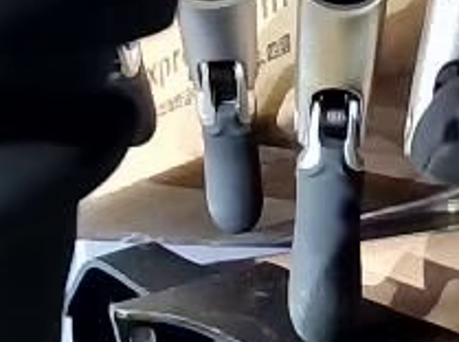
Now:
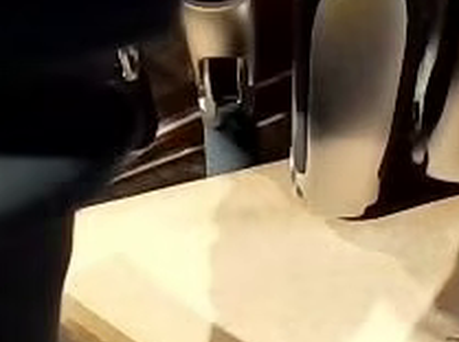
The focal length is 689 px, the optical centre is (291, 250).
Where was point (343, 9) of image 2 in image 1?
moved
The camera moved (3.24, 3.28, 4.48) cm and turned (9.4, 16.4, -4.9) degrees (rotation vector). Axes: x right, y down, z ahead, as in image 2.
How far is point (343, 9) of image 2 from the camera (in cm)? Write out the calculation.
In image 1: it moved, so can't triangulate
Estimated depth ≈ 7.9 cm
